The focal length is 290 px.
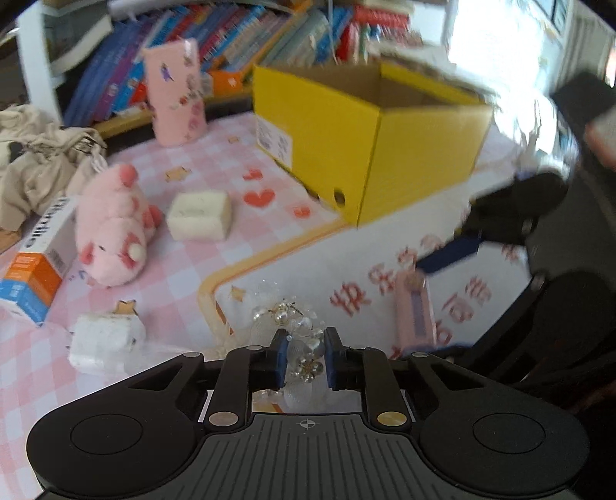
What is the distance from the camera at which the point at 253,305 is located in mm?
213

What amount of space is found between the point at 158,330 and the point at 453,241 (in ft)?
0.740

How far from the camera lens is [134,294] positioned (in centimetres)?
20.9

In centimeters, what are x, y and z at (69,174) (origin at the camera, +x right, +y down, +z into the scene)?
(-34.4, -13.0, 28.9)

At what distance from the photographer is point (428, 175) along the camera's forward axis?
289mm

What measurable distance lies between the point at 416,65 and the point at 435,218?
377 millimetres

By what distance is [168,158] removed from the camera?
0.356 metres

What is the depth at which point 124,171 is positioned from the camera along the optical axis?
7.86 inches

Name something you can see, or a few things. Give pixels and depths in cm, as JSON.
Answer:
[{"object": "pearl hair ornament", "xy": [302, 346], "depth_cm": 13.8}]

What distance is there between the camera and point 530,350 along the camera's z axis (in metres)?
0.091

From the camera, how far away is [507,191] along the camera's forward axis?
0.158 meters

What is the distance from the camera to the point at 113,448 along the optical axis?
0.136ft

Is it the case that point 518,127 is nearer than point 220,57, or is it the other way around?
point 220,57

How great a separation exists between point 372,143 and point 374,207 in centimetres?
7.4

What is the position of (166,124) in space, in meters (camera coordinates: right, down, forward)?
(-0.212, -0.209, 0.349)

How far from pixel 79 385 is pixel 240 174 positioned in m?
0.282

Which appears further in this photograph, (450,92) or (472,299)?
(450,92)

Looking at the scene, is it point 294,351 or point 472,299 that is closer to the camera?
point 294,351
